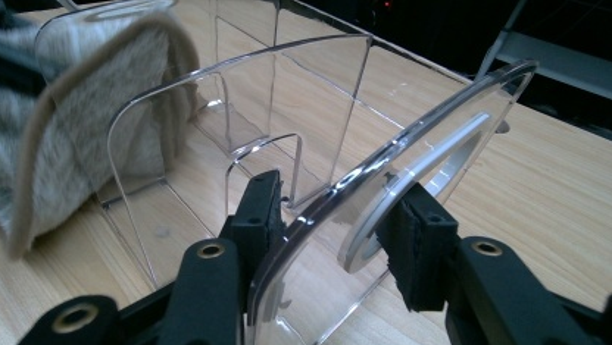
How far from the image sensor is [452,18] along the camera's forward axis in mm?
1567

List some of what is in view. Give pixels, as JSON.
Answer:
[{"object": "clear end wall", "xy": [433, 135]}]

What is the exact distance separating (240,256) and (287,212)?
0.168 metres

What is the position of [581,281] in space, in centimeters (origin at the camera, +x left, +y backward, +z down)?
(-19.8, -23.0, 7.8)

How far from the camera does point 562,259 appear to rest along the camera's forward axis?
0.795 feet

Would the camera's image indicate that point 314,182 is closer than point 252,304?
No

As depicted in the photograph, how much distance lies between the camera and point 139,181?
23.8 centimetres

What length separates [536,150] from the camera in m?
0.349

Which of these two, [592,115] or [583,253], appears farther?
[592,115]

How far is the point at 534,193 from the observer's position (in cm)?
29.5

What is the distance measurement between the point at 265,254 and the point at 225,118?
0.262m

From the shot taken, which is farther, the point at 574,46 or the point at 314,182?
the point at 574,46

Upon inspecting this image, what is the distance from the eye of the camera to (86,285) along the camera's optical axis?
178 millimetres

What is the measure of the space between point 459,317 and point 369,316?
13.4 centimetres

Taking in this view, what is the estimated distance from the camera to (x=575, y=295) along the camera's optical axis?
0.220m

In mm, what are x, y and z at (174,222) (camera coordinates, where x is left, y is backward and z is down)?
(90, -217, 34)

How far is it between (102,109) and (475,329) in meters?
0.209

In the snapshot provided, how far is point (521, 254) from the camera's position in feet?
0.786
